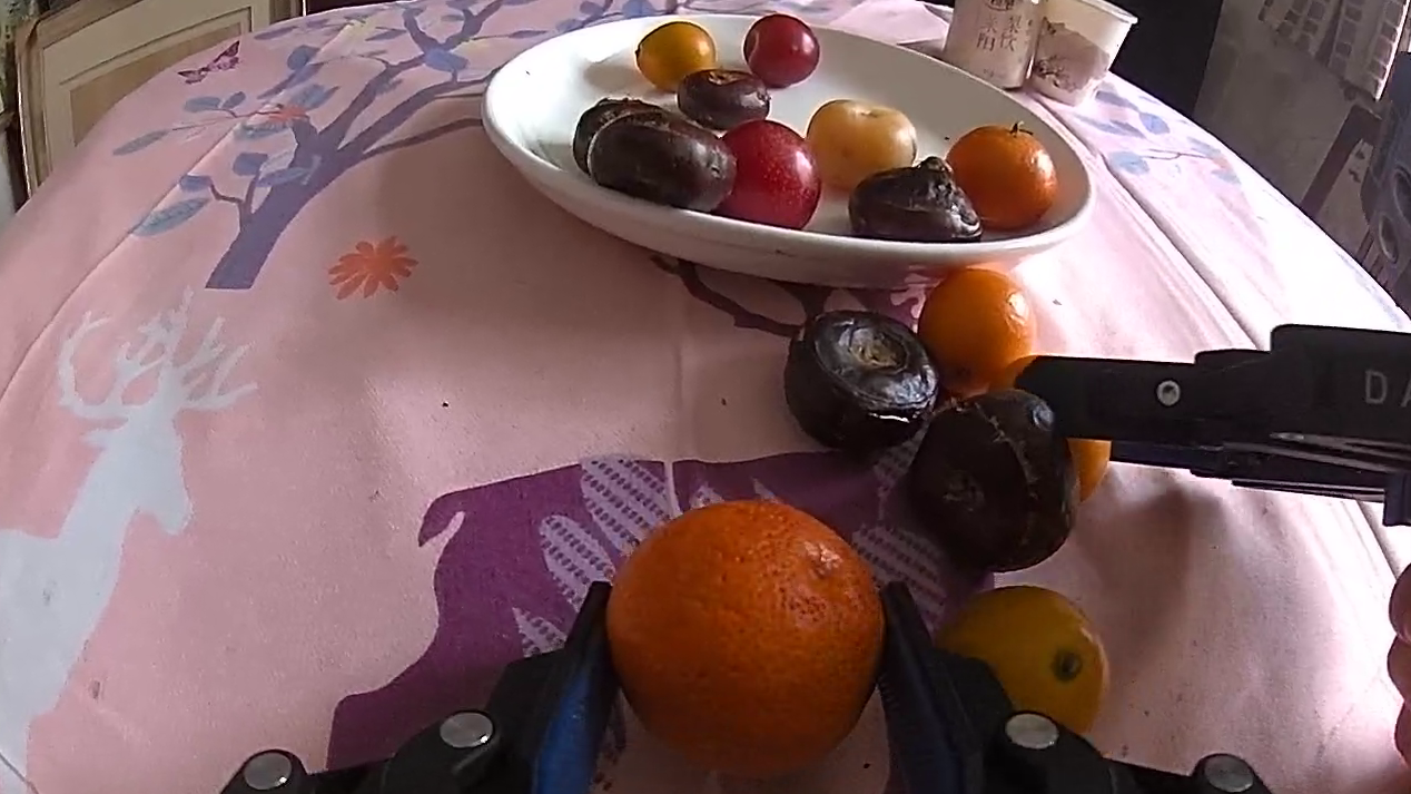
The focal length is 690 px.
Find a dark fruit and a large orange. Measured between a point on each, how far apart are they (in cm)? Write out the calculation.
Dark fruit: pixel (864, 385), depth: about 16.5 cm
Large orange: pixel (746, 626), depth: about 9.3 cm
Difference in the image plane: about 4.8 cm
Depth difference = 16.5 - 9.3 = 7.2 cm
Distance = sqrt(difference in the image plane^2 + depth difference^2) = sqrt(4.8^2 + 7.2^2) = 8.7 cm
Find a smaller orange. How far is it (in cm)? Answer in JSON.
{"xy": [975, 324], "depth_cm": 17.9}
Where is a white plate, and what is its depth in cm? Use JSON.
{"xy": [535, 98], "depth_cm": 26.4}
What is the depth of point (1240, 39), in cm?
107.4
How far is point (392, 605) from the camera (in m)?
0.132
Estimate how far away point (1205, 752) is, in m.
0.125
